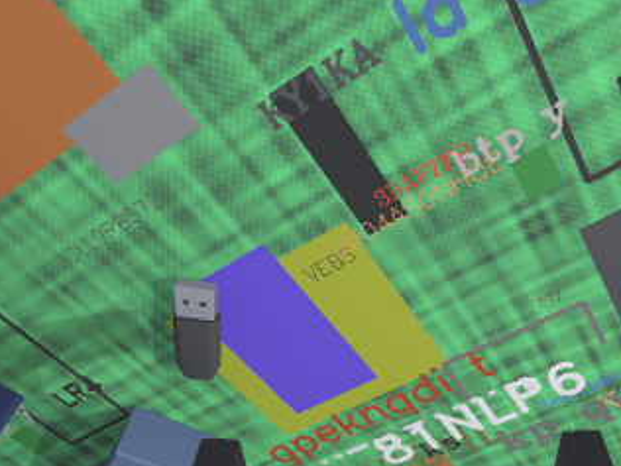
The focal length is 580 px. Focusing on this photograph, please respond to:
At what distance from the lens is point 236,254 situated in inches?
7.33

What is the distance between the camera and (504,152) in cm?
15.9

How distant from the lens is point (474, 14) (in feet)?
0.475

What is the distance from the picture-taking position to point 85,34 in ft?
0.527

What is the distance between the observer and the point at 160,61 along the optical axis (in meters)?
0.161

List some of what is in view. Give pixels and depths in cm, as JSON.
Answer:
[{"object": "plug", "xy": [197, 329], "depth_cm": 19.3}]

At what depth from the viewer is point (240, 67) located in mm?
159
